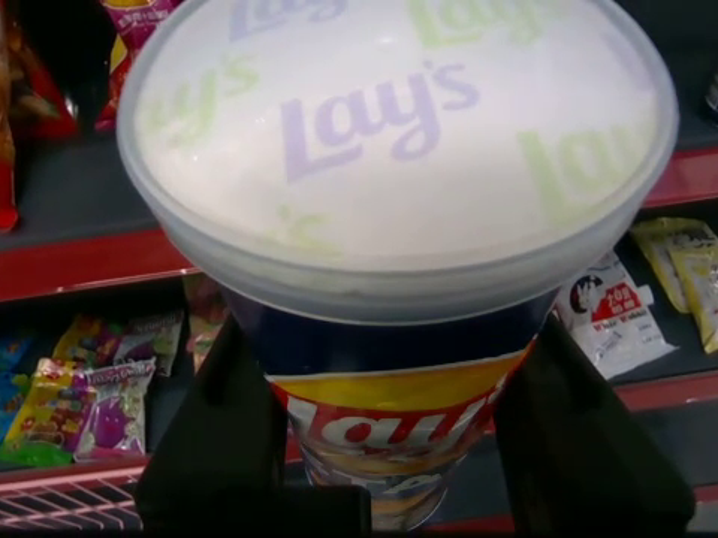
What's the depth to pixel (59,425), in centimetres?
Maybe 70.8 centimetres.
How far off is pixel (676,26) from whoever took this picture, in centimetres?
About 47.7 centimetres from the camera.
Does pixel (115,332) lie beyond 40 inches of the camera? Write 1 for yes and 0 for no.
0
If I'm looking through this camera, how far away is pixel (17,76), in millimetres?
468 millimetres from the camera.
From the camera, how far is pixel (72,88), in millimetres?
520 millimetres.
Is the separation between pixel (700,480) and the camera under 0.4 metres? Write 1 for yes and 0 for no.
0
